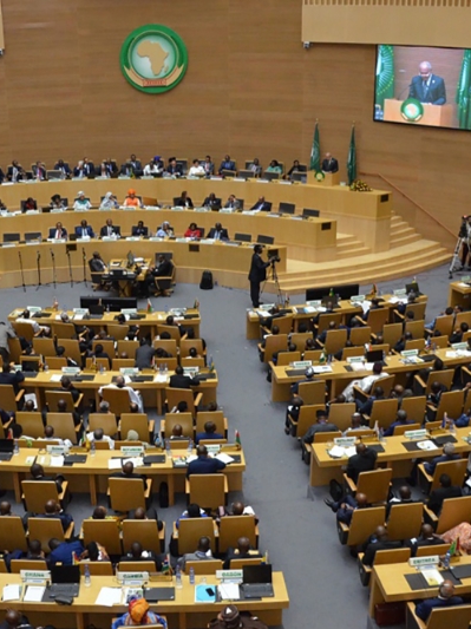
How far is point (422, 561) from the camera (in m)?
10.27
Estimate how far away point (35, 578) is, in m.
10.20
